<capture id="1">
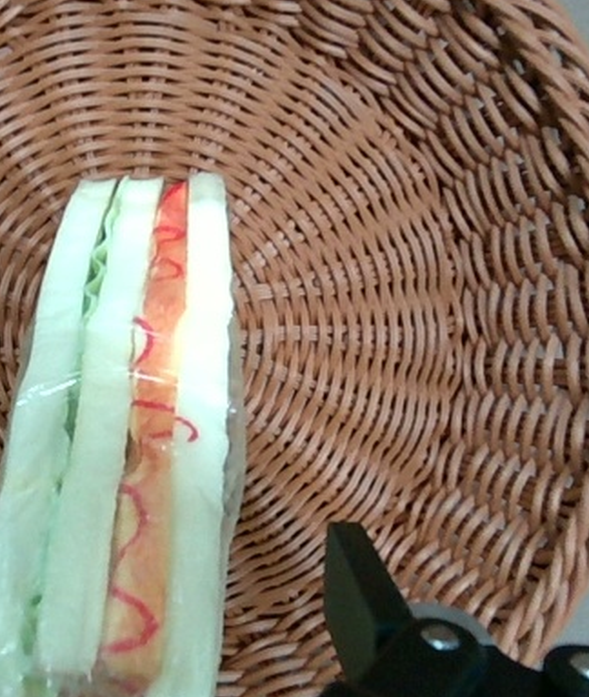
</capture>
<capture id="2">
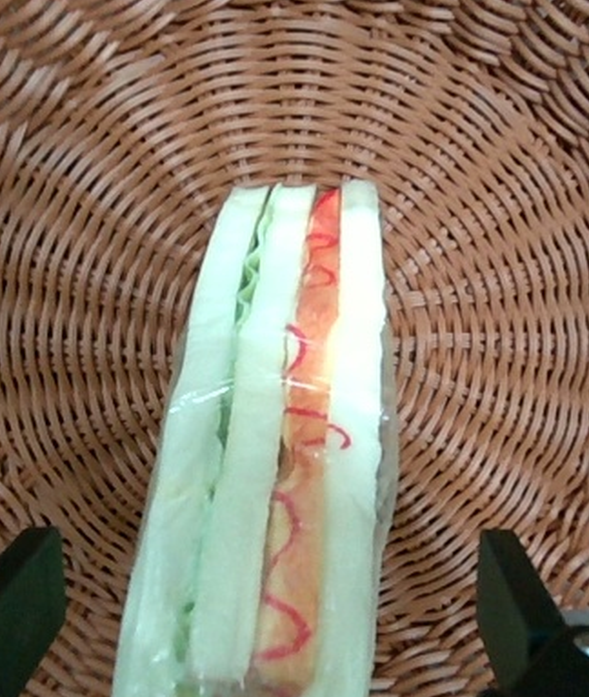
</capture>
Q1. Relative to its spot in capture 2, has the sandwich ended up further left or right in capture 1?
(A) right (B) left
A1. B

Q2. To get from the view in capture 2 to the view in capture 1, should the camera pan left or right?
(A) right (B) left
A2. A

